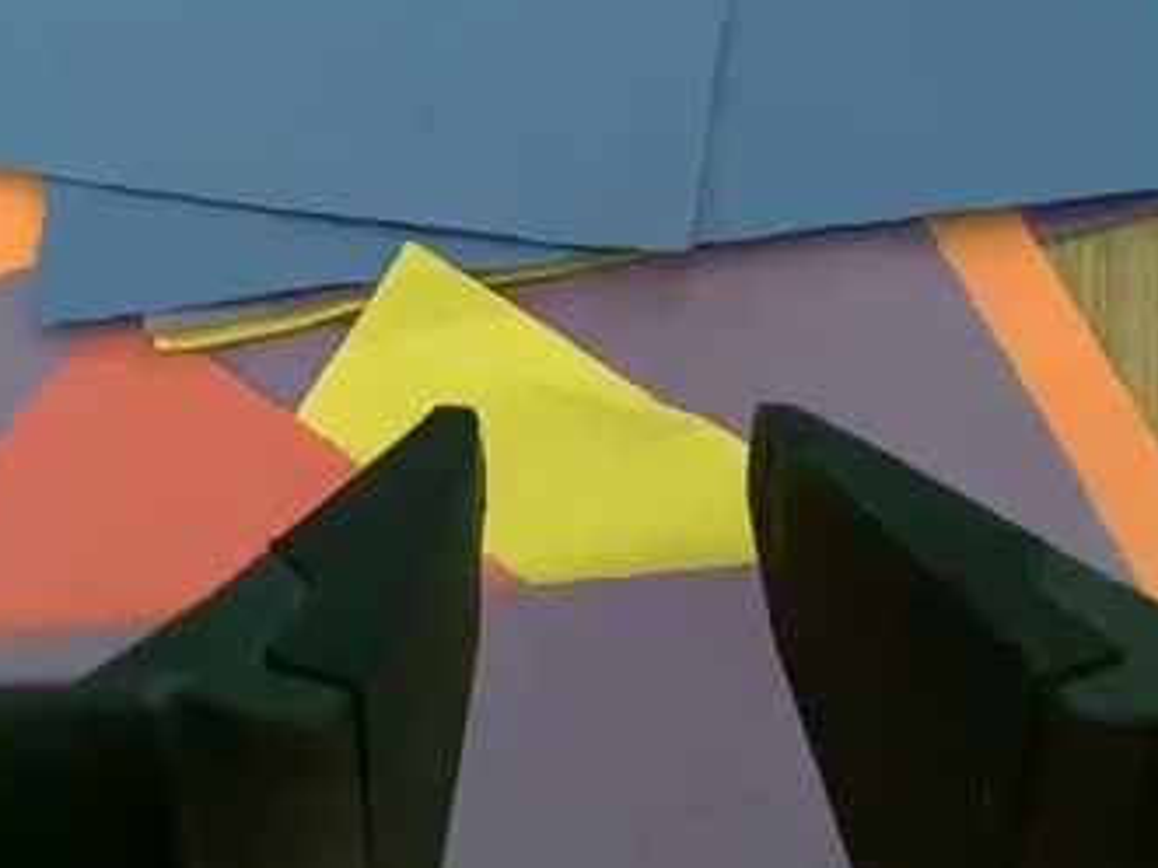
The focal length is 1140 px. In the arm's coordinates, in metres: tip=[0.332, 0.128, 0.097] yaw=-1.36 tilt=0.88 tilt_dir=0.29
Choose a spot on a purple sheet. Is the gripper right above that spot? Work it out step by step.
Purple sheet: pixel (603, 715)
Where the gripper would land: (641, 656)
Gap right in the image ≈ -0.007 m
Gap up in the image ≈ -0.009 m
Image right, in the arm's axes = (cos(yaw), sin(yaw)) = (cos(-1.36), sin(-1.36)) = (0.209, -0.978)
Image up, in the arm's axes = (-sin(yaw), cos(yaw)) = (0.978, 0.209)
Move = gap right × image right + gap up × image up = -0.007 × (0.209, -0.978) + (-0.009) × (0.978, 0.209) = (-0.010, 0.005) m
New position = tip + move = (0.332, 0.128) + (-0.010, 0.005) = (0.322, 0.133) m
Distance to move = √((-0.010)² + 0.005²) = 0.011 m
Lined up (within 0.02 m)? 0.011 < 0.02, so yes
